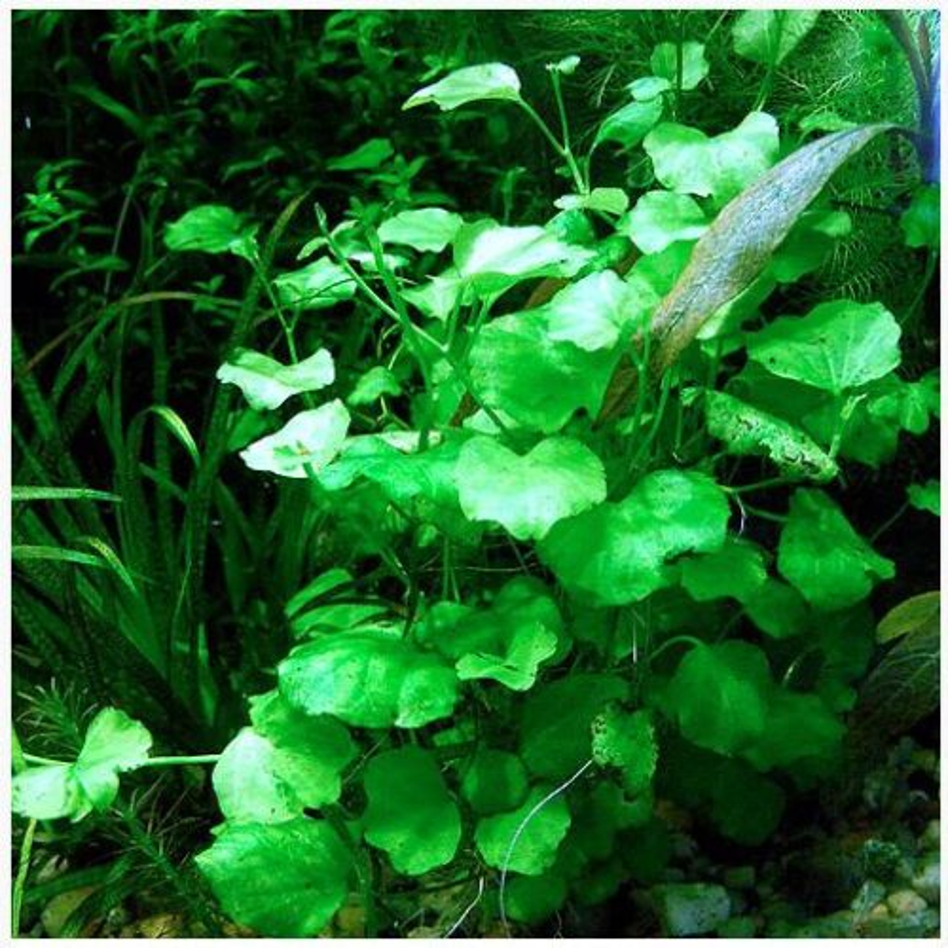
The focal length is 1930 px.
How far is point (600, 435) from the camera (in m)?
0.421
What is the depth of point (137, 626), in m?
0.513
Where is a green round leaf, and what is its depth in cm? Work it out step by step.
Position in the image: (638, 537)
Edges: (556, 575), (723, 495)
Span in pixels = sqrt((723 - 556)^2 + (575 - 495)^2) = 185 px
Actual span ≈ 3.7 cm
Depth = focal length * actual span / span in pixels = 1930 * 3.7 / 185 = 38.6 cm
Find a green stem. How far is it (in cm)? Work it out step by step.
Position in the image: (21, 876)
Edges: (12, 935), (31, 820)
Span in pixels = sqrt((31 - 12)^2 + (935 - 820)^2) = 117 px
Actual span ≈ 2.6 cm
Depth = focal length * actual span / span in pixels = 1930 * 2.6 / 117 = 42.9 cm
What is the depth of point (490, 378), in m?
0.403
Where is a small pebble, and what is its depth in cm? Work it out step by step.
Position in the image: (691, 909)
Edges: (656, 909), (729, 907)
Span in pixels = sqrt((729 - 656)^2 + (909 - 907)^2) = 73 px
Actual span ≈ 1.7 cm
Depth = focal length * actual span / span in pixels = 1930 * 1.7 / 73 = 44.9 cm
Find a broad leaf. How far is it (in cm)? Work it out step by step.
Position in the image: (740, 247)
Edges: (603, 418), (869, 126)
Span in pixels = sqrt((869 - 603)^2 + (418 - 126)^2) = 395 px
Actual span ≈ 8.1 cm
Depth = focal length * actual span / span in pixels = 1930 * 8.1 / 395 = 39.6 cm
